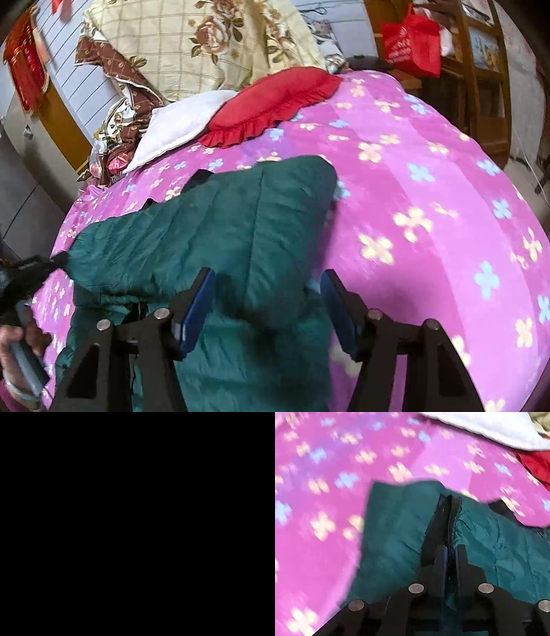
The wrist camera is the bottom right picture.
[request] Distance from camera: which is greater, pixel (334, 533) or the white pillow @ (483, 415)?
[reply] white pillow @ (483, 415)
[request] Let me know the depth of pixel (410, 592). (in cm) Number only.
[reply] 7.9
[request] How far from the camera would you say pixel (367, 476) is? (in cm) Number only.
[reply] 32.7
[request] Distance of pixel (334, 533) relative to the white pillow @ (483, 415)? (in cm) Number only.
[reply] 47.1
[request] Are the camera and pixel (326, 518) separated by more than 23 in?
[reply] no
